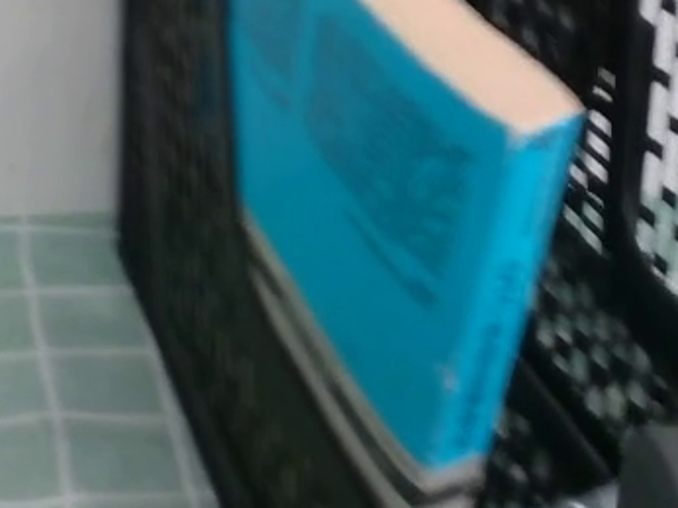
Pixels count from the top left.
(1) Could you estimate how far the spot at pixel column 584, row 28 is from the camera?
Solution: 19.8 inches.
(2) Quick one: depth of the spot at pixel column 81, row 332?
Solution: 21.5 inches.
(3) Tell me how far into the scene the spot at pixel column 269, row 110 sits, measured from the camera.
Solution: 14.2 inches.
